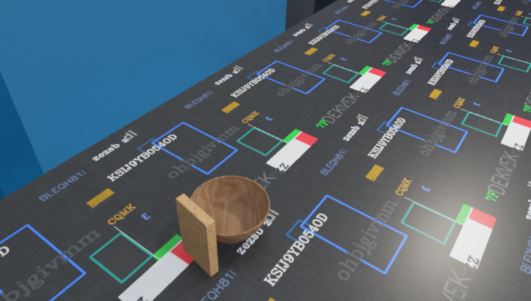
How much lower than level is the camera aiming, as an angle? ~40°
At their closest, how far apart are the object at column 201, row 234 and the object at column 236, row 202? ~0.006 m
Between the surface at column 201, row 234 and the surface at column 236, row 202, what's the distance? ~0.110 m
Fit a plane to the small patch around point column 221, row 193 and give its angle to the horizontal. ~61°
